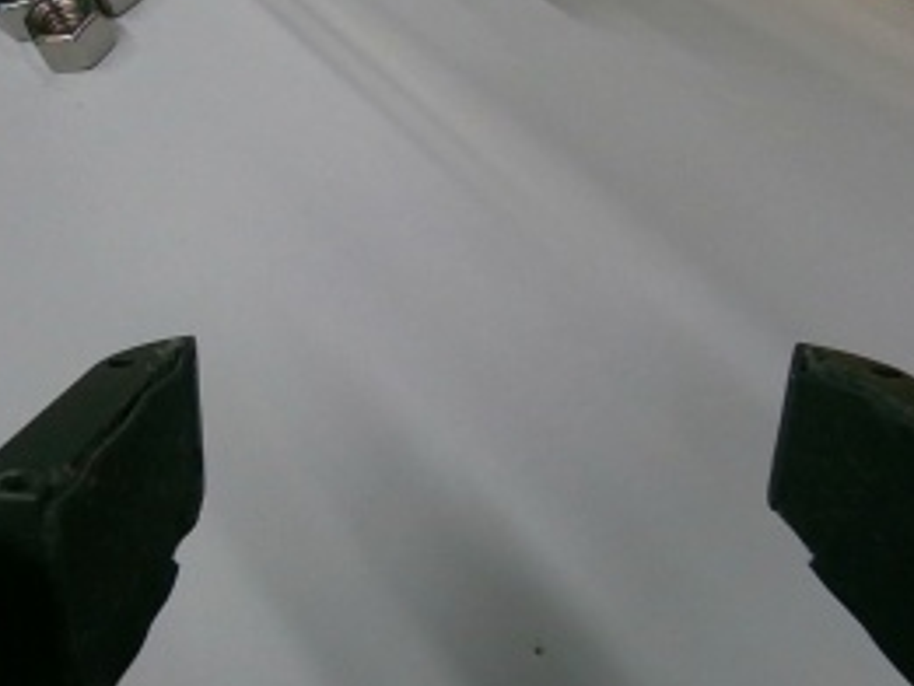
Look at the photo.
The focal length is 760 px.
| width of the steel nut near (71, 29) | 0.8 inches |
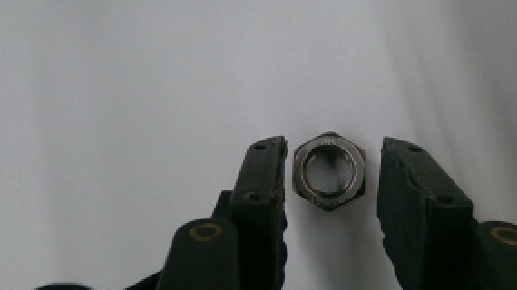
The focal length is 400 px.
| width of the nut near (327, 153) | 0.7 inches |
